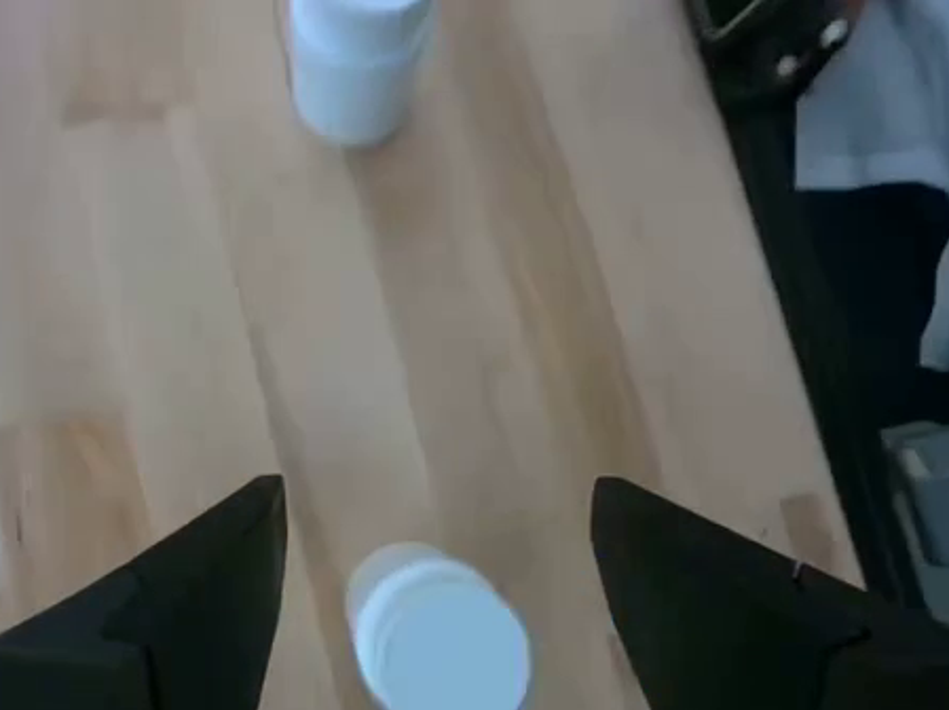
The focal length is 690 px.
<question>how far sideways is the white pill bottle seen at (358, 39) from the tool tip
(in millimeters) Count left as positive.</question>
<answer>17</answer>
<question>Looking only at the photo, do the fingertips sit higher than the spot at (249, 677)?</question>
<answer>yes</answer>
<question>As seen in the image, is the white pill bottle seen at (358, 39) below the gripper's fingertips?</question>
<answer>no</answer>
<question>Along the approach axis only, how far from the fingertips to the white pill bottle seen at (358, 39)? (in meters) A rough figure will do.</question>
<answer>0.11</answer>
